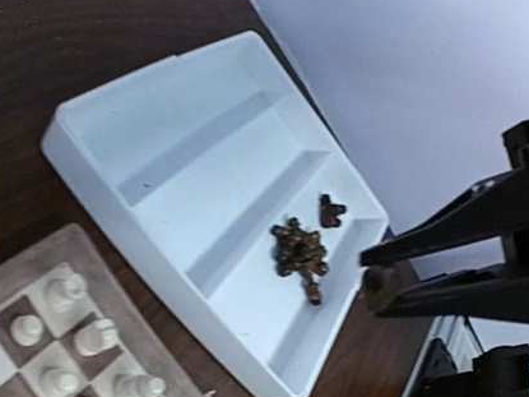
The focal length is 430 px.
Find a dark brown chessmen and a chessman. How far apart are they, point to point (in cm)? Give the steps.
Dark brown chessmen: at (329, 211), depth: about 46.8 cm
Chessman: at (301, 254), depth: about 40.3 cm
Difference across the image: about 5.1 cm
Depth difference = 46.8 - 40.3 = 6.5 cm
Straight-line distance = sqrt(difference across the image^2 + depth difference^2) = sqrt(5.1^2 + 6.5^2) = 8.3 cm
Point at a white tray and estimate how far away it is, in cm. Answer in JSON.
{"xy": [199, 149], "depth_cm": 36.6}
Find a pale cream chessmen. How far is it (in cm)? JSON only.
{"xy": [97, 337], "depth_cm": 19.2}
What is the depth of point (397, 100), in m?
0.578
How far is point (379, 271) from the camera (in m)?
0.169
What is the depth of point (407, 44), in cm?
53.9
